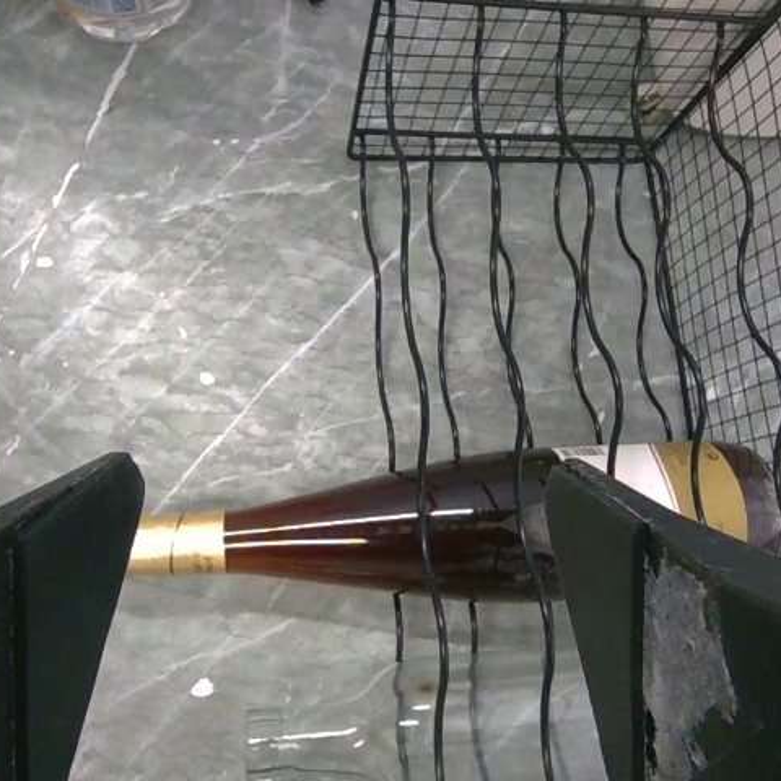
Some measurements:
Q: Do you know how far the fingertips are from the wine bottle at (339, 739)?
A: approx 0.258 m
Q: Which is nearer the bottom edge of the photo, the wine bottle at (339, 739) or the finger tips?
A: the wine bottle at (339, 739)
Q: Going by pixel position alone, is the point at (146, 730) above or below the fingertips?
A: below
